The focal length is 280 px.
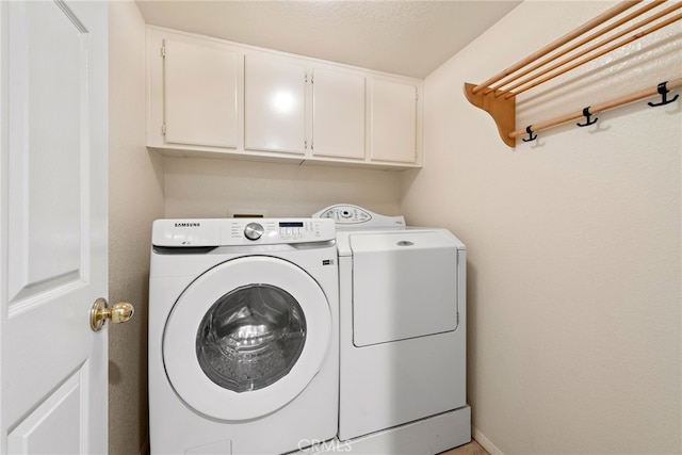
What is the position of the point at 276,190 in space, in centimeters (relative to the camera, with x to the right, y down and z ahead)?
(-47, -27, 204)

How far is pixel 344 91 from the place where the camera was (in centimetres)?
185

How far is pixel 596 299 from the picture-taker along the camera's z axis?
41.6 inches

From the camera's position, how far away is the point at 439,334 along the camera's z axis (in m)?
1.46

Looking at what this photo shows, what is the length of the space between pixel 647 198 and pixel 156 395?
6.09ft

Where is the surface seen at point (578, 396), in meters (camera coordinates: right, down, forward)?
(0.94, 0.67, 1.11)

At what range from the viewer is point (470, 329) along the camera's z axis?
5.31 feet

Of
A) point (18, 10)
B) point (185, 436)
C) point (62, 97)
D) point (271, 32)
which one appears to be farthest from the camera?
point (271, 32)

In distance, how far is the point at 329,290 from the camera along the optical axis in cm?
128

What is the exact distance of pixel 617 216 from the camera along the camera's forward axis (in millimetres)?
988

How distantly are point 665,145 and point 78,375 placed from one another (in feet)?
5.54

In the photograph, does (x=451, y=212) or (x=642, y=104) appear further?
(x=451, y=212)

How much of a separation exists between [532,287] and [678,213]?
1.83 ft

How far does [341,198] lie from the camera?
2211mm

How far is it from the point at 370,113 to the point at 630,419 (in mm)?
1899

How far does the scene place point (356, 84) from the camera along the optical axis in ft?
6.16

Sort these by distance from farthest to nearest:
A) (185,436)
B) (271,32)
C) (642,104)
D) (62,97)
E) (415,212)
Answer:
1. (415,212)
2. (271,32)
3. (185,436)
4. (642,104)
5. (62,97)

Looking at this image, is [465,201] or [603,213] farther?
[465,201]

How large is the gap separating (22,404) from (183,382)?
71 centimetres

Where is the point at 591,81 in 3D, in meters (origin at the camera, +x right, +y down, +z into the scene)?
(0.95, -0.55, 1.06)

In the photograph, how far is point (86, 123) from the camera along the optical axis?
2.03 ft

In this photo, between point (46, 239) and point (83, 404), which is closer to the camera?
point (46, 239)

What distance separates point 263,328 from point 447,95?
1.77m
